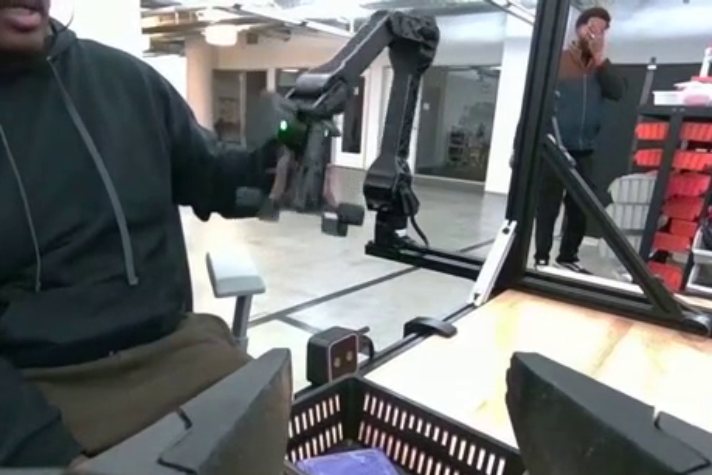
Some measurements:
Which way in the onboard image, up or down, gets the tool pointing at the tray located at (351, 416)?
Down

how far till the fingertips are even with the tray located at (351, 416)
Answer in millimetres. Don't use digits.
Two hundred thirty-one millimetres

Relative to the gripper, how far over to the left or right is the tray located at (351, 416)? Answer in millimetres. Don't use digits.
Left: eight millimetres

